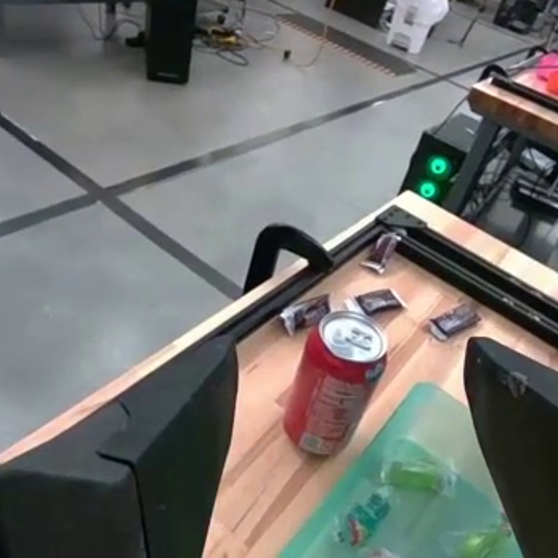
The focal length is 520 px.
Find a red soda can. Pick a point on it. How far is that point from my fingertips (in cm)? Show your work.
Where the fingertips would meet: at (357, 364), depth ≈ 11.0 cm
Red soda can: at (331, 382), depth ≈ 39.3 cm
Ahead = object depth - fingertip depth = 39.3 - 11.0 = 28.3 cm
Right of the fingertips ≈ 0.6 cm
Down from the fingertips ≈ 6.3 cm
Total distance = sqrt(ahead^2 + right^2 + down^2) = sqrt(28.3^2 + 0.6^2 + 6.3^2) = 29.0 cm
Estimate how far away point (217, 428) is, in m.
0.09
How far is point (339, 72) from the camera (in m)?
4.12
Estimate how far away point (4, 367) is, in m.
1.39
